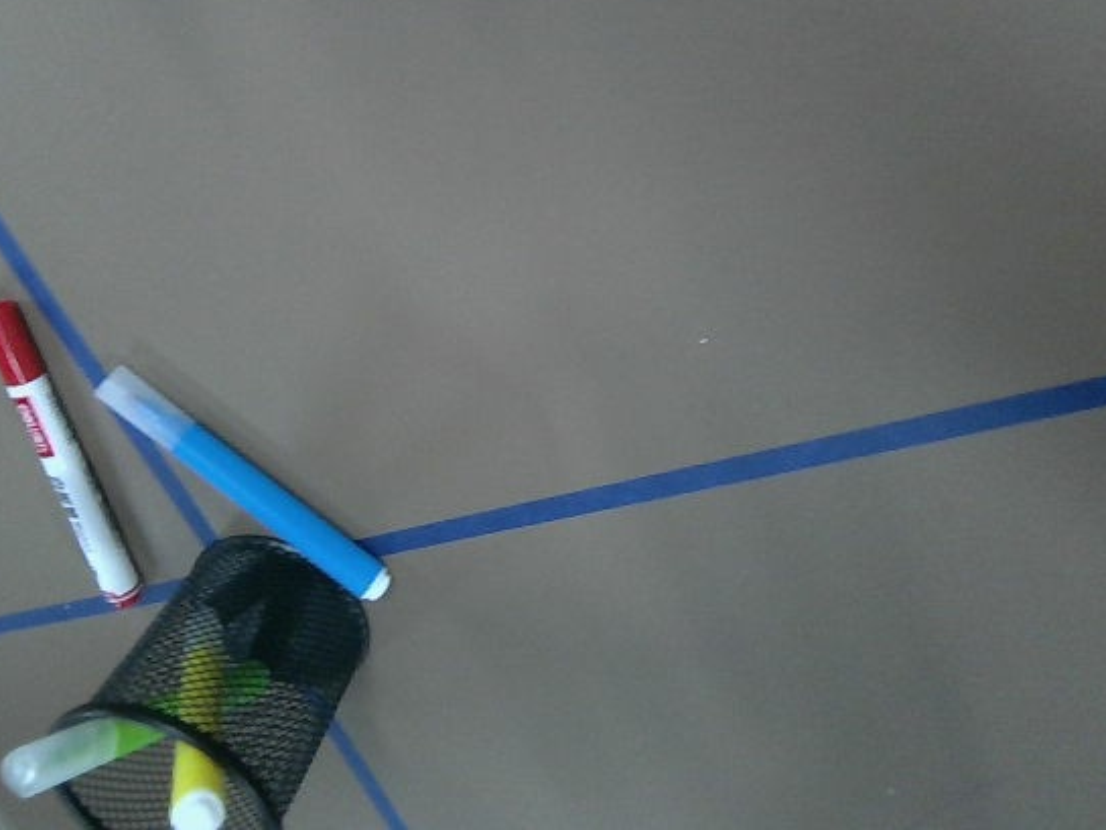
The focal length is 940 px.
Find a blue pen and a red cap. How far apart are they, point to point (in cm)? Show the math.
Blue pen: at (122, 392), depth ≈ 35.6 cm
Red cap: at (1, 323), depth ≈ 35.5 cm
Gap across the image ≈ 5.3 cm
Depth gap = 35.6 - 35.5 = 0.1 cm
Straight-line distance = √(gap across the image² + depth gap²) = √(5.3² + 0.1²) = 5.3 cm
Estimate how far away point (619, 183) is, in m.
0.275
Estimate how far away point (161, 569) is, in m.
0.411
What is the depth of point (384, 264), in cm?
30.9
